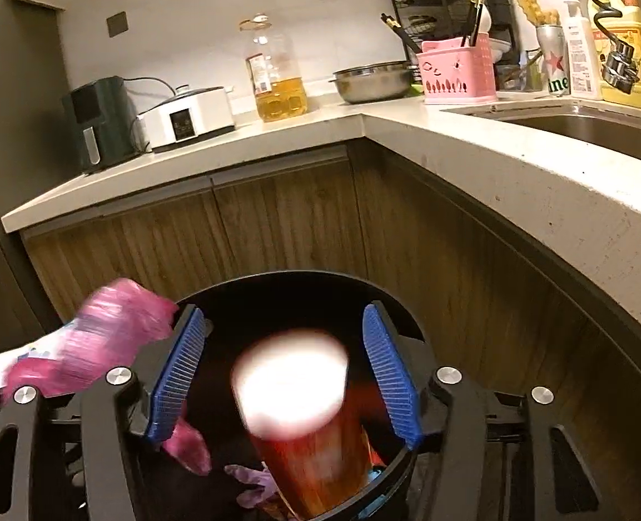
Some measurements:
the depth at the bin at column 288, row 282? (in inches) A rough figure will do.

11 inches

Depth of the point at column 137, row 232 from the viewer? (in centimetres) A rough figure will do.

70 centimetres

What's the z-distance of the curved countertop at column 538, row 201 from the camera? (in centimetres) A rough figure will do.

17 centimetres

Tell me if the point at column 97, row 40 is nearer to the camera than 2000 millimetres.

yes

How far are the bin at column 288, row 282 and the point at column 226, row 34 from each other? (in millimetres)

1097 millimetres

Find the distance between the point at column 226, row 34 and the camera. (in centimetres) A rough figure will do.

97 centimetres

